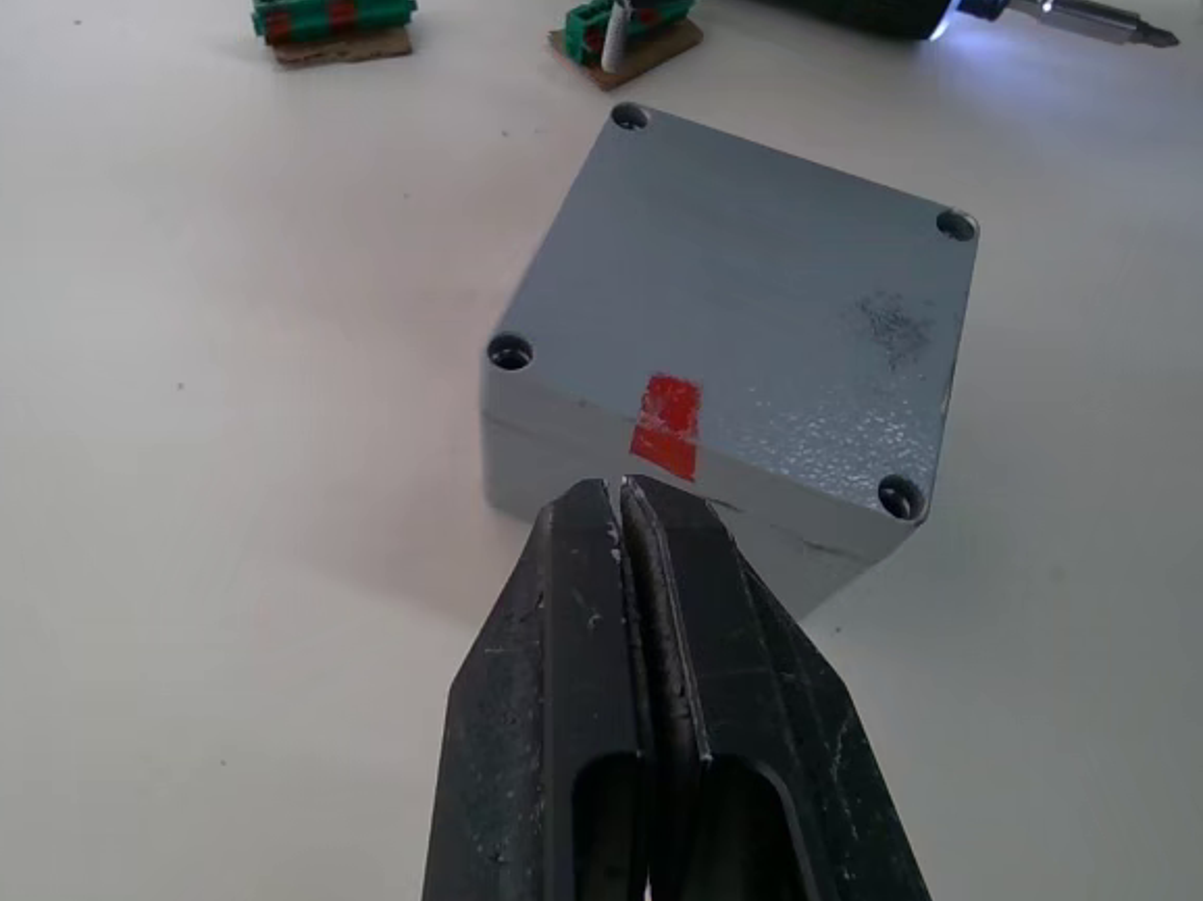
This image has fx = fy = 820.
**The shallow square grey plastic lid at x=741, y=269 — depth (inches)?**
around 5.6in

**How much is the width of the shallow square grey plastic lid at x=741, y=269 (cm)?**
around 7.2cm

